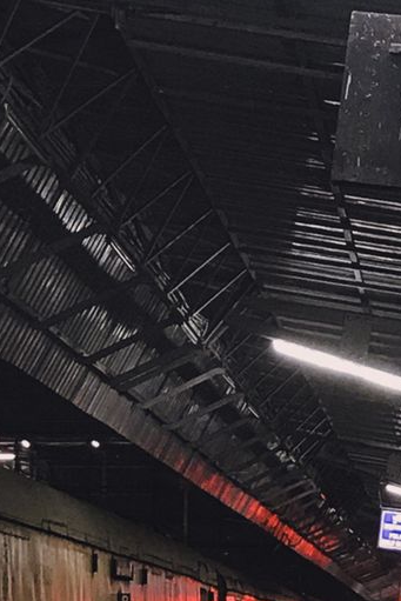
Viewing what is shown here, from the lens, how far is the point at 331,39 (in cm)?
1067

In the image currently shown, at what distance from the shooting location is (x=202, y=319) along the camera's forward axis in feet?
64.4

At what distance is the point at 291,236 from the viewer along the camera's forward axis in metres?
15.5

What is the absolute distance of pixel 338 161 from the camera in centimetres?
927

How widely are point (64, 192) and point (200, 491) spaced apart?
12984 mm

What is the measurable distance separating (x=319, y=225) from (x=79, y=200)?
6.35ft

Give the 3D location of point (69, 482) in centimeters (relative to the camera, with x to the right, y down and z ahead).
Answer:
(-194, 271, 2700)

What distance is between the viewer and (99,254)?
17052 mm

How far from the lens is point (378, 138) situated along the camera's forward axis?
9333 millimetres

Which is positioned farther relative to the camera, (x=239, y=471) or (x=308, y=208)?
(x=239, y=471)

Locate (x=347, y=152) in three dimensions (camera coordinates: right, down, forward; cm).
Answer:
(75, -75, 931)

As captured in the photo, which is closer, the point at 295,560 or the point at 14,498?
the point at 14,498

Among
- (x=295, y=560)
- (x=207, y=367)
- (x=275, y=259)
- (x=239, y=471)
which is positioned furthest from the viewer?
(x=295, y=560)

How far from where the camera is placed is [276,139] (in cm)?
1278

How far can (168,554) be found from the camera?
876 inches

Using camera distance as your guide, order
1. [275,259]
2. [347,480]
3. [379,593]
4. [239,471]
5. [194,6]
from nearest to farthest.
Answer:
[194,6], [275,259], [239,471], [347,480], [379,593]

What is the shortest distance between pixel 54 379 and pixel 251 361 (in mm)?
4781

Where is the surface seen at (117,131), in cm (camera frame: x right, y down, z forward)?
(-67, -135, 1475)

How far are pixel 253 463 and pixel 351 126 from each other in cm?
2076

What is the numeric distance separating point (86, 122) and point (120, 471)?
513 inches

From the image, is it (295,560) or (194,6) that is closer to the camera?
(194,6)

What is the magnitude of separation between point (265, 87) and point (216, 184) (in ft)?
10.1

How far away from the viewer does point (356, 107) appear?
9315mm
